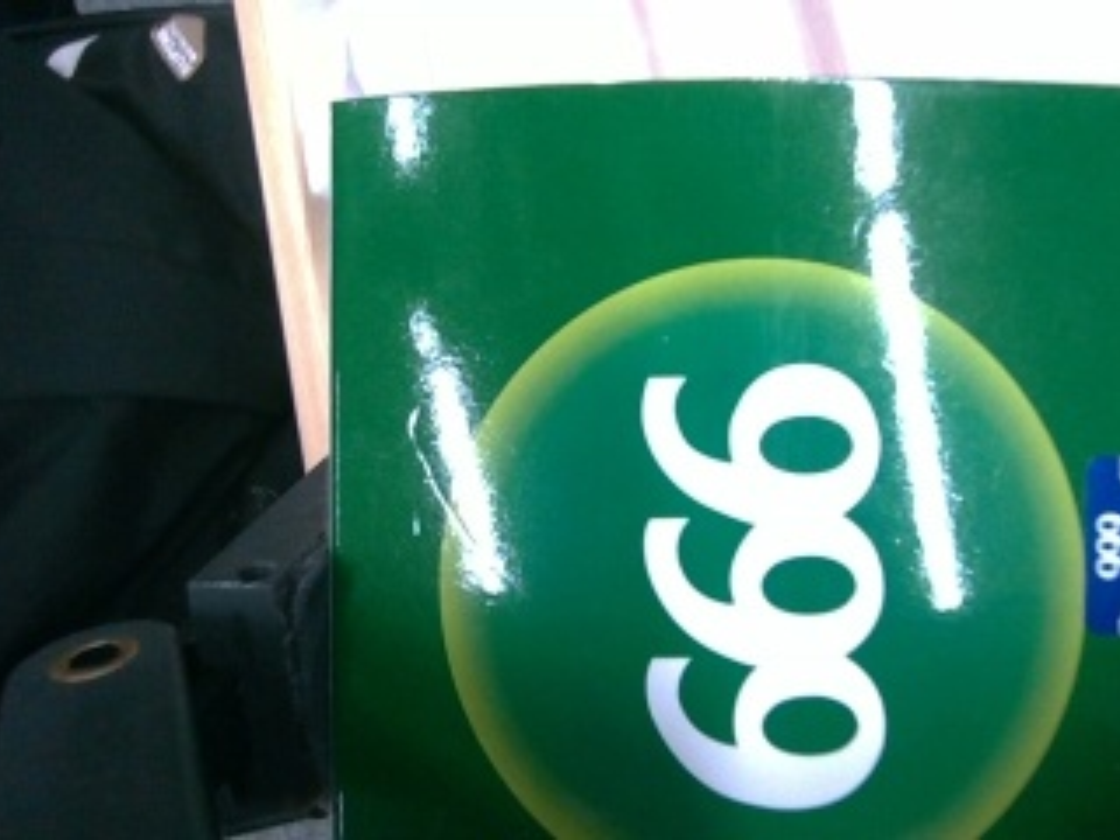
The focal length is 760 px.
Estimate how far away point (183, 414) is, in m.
0.30
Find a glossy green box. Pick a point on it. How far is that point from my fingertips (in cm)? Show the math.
Where the fingertips would meet: at (717, 463), depth ≈ 11.2 cm
Glossy green box: at (754, 320), depth ≈ 6.8 cm
Ahead = object depth - fingertip depth = 6.8 - 11.2 = -4.4 cm
Right of the fingertips ≈ 0.0 cm
Down from the fingertips ≈ -1.5 cm
Straight-line distance = √(ahead² + right² + down²) = √((-4.4)² + 0.0² + (-1.5)²) = 4.6 cm
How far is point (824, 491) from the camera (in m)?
0.07
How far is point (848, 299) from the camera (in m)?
0.07
